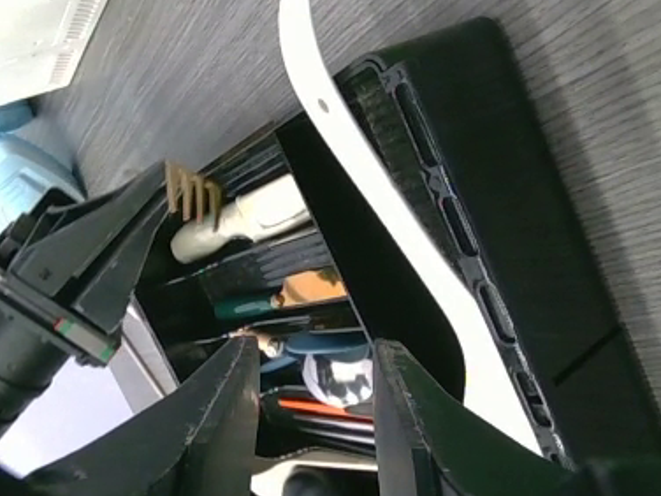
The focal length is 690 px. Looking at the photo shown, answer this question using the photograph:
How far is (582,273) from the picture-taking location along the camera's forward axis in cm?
21.4

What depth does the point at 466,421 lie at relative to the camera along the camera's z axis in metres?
0.096

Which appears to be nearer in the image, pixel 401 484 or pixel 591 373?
pixel 401 484

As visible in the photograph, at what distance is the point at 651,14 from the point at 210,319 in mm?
347

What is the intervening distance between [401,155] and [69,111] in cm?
44.8

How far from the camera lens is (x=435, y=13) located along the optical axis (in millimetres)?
233

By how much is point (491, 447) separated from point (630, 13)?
0.142m

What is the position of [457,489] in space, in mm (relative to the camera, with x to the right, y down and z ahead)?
(12, 23, 66)

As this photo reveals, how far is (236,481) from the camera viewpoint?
0.108m

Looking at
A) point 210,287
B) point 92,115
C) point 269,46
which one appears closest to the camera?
point 269,46

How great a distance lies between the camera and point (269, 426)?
0.455m

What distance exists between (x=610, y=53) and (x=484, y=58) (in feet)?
0.114

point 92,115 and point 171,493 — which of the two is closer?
point 171,493

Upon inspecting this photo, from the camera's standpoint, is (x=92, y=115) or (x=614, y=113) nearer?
(x=614, y=113)

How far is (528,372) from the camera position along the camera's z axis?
0.190 meters

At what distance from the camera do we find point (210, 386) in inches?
4.32

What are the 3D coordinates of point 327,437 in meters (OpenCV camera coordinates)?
(-0.002, 0.113, 0.410)

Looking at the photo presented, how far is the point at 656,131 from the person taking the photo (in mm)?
190

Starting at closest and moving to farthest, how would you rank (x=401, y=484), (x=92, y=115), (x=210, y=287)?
(x=401, y=484) → (x=210, y=287) → (x=92, y=115)

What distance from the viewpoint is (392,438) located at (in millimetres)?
104

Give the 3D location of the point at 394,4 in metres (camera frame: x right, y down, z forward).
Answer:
(0.023, -0.086, 0.245)

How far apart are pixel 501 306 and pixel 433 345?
62 mm

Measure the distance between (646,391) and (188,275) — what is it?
1.014 ft
